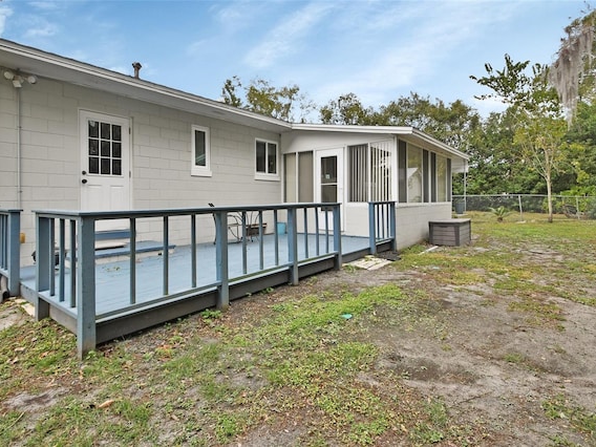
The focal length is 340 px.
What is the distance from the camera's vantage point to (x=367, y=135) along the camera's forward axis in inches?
300

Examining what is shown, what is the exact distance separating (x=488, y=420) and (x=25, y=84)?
20.1ft

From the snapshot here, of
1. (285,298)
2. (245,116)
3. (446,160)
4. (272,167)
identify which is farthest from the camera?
(446,160)

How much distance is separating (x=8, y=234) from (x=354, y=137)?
6.46 m

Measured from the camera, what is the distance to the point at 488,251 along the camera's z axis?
25.3 feet

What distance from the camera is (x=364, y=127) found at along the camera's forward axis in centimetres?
747

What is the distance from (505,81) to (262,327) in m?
18.8

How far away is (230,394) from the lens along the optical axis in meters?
2.01

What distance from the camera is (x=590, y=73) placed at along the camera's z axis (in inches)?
434

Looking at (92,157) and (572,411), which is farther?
(92,157)

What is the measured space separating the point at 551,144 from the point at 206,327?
55.3 feet

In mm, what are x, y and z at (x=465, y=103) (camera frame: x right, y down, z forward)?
(12186, -8780, 25330)

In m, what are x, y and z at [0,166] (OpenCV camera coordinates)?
(-3.86, -0.74, 4.23)

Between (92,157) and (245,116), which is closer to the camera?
(92,157)

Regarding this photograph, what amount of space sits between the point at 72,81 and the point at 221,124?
2.90m

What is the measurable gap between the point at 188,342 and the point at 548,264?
20.8 feet

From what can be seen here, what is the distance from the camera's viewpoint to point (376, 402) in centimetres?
194

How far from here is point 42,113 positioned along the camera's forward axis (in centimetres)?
459

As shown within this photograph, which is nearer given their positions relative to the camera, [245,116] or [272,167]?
[245,116]

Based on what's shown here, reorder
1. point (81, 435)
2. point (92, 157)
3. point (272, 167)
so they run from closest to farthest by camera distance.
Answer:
point (81, 435)
point (92, 157)
point (272, 167)

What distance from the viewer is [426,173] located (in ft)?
30.5

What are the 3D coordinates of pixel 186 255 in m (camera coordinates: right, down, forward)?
(-1.81, 0.52, 5.41)

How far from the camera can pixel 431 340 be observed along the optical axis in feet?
9.34
